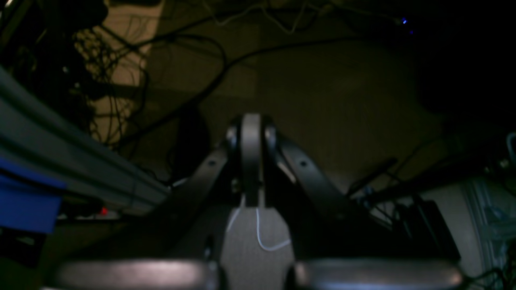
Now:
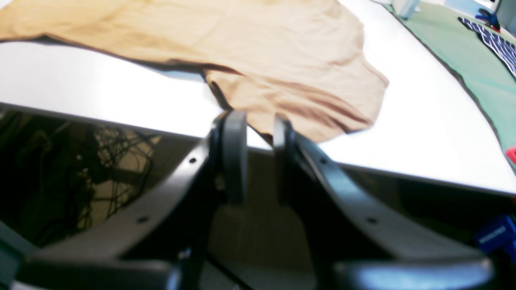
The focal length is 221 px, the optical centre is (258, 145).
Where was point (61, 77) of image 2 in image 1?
out of view
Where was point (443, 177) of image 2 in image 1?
out of view
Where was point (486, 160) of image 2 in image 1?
out of view
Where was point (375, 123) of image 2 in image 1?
out of view
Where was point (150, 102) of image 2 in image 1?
out of view
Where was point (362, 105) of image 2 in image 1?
out of view
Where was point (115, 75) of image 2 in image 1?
out of view
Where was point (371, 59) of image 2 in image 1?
out of view
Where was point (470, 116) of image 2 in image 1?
out of view
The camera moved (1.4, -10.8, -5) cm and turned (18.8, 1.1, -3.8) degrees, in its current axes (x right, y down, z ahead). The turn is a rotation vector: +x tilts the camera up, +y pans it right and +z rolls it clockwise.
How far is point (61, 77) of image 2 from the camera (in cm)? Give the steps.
In image 1: out of view, so can't triangulate
Depth ≈ 23.5 cm
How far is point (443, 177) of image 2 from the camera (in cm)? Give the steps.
In image 1: out of view, so can't triangulate
Depth ≈ 22.9 cm
